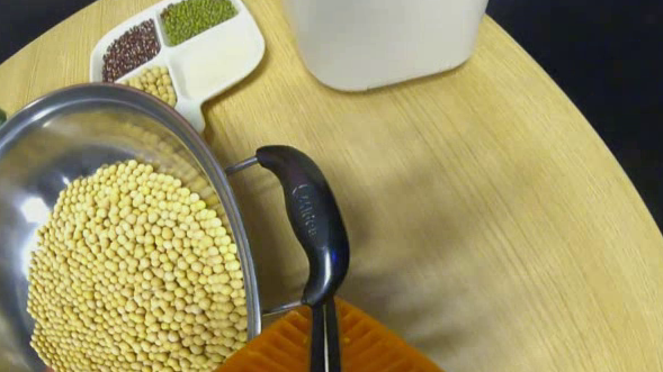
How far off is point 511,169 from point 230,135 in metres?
0.185

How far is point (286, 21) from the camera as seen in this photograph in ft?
0.896

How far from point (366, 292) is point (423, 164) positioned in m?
0.091

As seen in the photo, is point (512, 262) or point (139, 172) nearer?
point (512, 262)

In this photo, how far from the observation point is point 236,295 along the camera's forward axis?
0.613 ft

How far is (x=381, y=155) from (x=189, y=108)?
0.448 feet

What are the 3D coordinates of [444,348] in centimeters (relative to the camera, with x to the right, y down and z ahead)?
(6.1, 10.1, 17.1)

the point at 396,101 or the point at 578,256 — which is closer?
the point at 578,256

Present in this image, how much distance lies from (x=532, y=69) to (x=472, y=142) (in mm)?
92

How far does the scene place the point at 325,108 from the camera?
0.235 metres

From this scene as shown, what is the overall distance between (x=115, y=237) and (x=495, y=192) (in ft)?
0.805

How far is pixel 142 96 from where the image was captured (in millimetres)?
180

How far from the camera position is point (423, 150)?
0.215 m

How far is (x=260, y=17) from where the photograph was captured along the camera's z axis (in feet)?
0.921

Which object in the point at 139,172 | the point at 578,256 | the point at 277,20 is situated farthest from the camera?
the point at 277,20

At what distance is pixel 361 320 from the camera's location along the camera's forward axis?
0.410 ft

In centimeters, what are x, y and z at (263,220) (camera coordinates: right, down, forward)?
(-4.0, 2.4, 21.1)

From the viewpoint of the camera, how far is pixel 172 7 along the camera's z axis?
0.289 metres

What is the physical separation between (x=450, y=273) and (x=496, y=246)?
0.105 ft

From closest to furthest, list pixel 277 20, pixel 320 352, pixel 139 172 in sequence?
pixel 320 352, pixel 139 172, pixel 277 20

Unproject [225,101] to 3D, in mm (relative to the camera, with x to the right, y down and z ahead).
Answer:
(-77, -69, 248)

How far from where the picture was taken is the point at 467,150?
8.30 inches

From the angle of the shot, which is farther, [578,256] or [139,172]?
[139,172]
